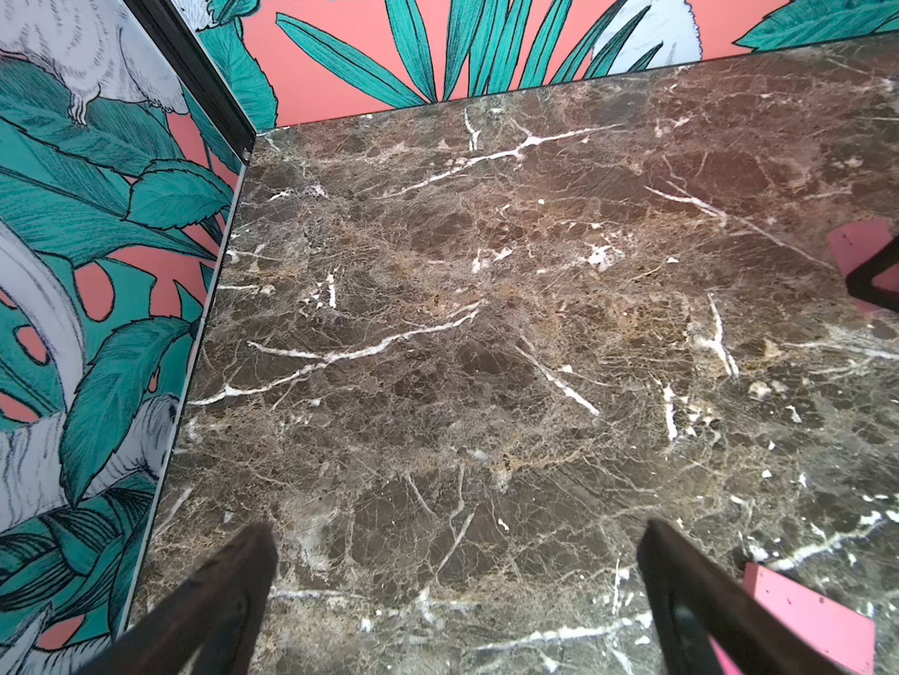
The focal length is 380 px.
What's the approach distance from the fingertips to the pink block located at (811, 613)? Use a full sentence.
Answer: The gripper's remaining advance to be level with the pink block located at (811, 613) is 6.5 cm.
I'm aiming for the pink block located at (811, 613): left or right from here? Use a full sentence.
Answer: The side of the gripper that the pink block located at (811, 613) is on is the right.
